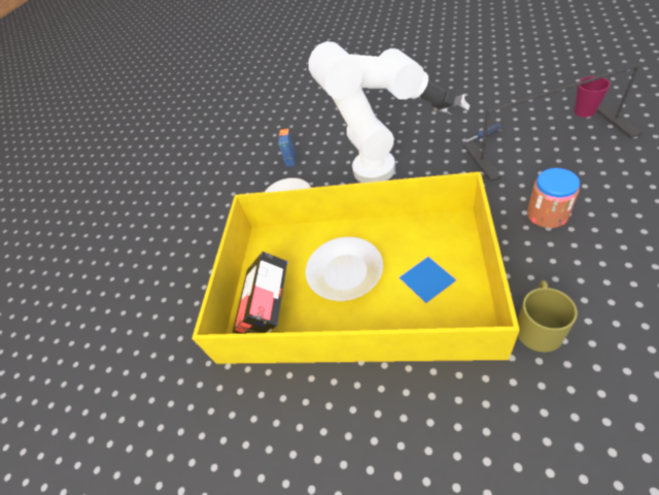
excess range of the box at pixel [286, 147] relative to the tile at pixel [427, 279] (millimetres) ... 302
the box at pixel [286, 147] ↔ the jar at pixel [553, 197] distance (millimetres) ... 722
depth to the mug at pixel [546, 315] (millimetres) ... 816
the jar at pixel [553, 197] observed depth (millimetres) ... 880
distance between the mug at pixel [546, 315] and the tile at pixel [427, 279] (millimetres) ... 243
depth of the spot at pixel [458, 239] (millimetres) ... 973
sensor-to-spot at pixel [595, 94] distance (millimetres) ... 1008
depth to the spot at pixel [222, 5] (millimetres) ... 2284
